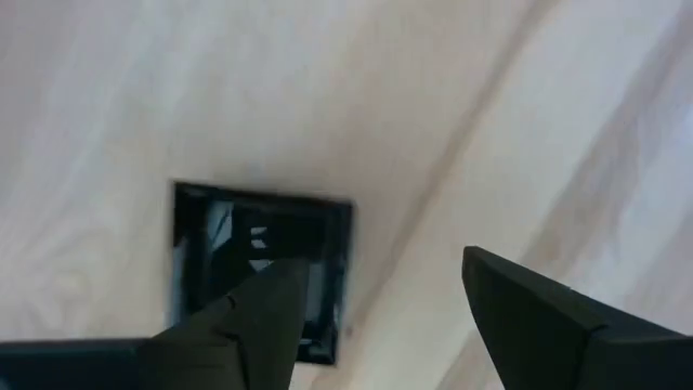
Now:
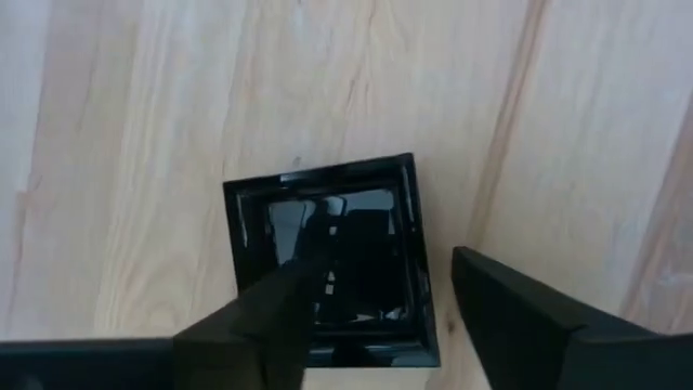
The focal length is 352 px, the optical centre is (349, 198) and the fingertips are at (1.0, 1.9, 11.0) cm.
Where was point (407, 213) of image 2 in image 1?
[339, 243]
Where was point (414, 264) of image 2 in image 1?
[334, 279]
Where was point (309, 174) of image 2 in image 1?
[258, 194]
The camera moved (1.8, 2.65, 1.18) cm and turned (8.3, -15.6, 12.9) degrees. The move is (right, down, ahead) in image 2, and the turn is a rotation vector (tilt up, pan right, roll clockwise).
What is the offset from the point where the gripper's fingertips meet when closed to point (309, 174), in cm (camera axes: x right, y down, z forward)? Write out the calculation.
In image 1: (258, 194)
Lens distortion: small
With the camera's turn undone = (258, 194) rotated by (-8.3, 15.6, -12.9) degrees = (362, 254)
Parallax in y = 254 - 174 = 80 px
Pixels from centre = 254 - 198 = 56 px
Depth = (focal length * move down - pixels from centre * move ahead) / parallax = (352 * 2.65 - 56 * 1.18) / 80 = (932.8 - 66.08) / 80 = 866.72 / 80 = 10.8 cm
Right of the camera = (x - centre x) * depth / focal length = (309 - 349) * 10.8 / 352 = -1.2 cm
Down from the camera = (y - centre y) * depth / focal length = (174 - 198) * 10.8 / 352 = -0.7 cm
From the fingertips = (right, down, depth) - fingertips = (-1.2, -0.7, 10.8) - (1.0, 1.9, 11.0) = (-2.2, -2.6, -0.2) cm
Between the fingers? no
